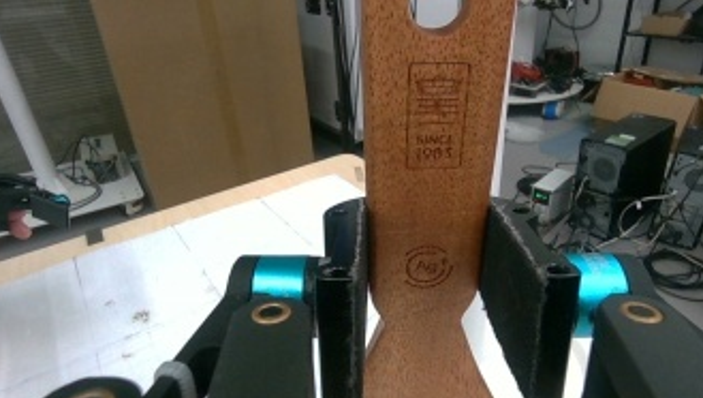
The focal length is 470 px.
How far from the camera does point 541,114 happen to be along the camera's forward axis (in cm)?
281.3

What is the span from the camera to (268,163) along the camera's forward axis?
2.147 meters

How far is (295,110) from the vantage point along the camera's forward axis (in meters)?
2.102

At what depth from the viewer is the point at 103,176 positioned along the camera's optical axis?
7.121ft

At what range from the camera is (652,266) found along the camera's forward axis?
4.806 feet

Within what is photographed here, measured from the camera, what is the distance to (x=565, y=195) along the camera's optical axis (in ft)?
5.568

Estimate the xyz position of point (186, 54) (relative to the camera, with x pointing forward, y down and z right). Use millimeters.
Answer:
(1824, -547, -621)

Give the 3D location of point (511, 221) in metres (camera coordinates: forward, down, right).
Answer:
(0.087, 0.004, 0.031)

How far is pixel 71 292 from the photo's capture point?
54.4 cm

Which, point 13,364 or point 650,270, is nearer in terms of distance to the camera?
point 13,364

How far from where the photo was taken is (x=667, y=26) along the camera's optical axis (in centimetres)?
247.2

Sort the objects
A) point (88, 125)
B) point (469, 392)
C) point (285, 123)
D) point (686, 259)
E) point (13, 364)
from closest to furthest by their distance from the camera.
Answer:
point (469, 392) < point (13, 364) < point (686, 259) < point (285, 123) < point (88, 125)

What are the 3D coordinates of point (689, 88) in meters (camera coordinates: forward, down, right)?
(2.213, -0.546, 1.671)

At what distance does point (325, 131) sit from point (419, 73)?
2525 millimetres

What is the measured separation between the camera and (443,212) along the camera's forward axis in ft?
0.301

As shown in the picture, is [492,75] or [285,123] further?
[285,123]

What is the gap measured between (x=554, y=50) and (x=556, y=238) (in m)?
1.890

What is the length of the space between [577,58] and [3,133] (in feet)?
10.607

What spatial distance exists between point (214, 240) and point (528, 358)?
1.915 feet

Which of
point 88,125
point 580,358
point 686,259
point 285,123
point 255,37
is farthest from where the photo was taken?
point 88,125

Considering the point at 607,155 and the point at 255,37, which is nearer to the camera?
the point at 607,155

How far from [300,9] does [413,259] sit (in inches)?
96.45

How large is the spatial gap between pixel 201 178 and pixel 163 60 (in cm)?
49.4
